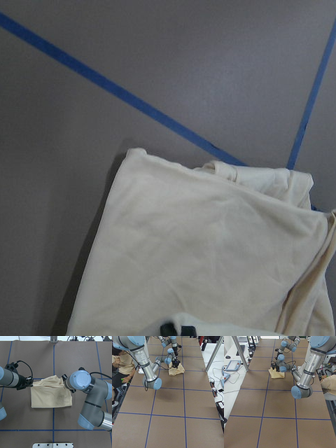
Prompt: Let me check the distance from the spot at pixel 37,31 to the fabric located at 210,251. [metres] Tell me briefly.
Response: About 0.240 m.

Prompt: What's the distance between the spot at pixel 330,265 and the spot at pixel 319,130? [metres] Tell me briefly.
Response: Straight line: 0.157 m.

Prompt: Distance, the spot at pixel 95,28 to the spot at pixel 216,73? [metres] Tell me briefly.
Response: Just about 0.125 m.

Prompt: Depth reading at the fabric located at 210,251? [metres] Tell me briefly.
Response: Estimated at 0.298 m.

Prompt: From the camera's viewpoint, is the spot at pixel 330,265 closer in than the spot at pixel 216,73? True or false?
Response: False

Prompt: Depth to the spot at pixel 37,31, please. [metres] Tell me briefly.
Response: 0.261 m.

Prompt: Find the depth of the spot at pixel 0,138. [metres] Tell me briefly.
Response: Maybe 0.247 m.

